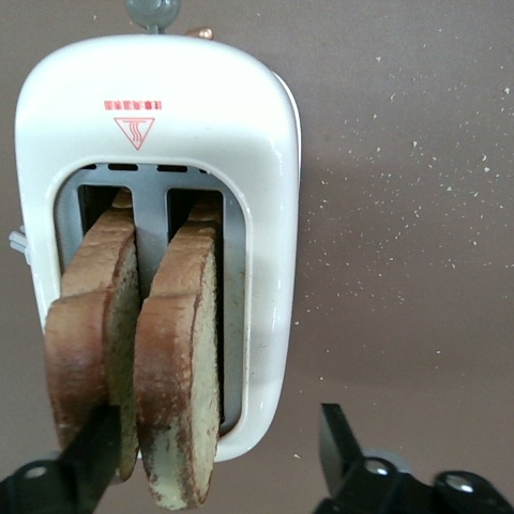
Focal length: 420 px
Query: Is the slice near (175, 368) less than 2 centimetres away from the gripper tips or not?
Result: No.
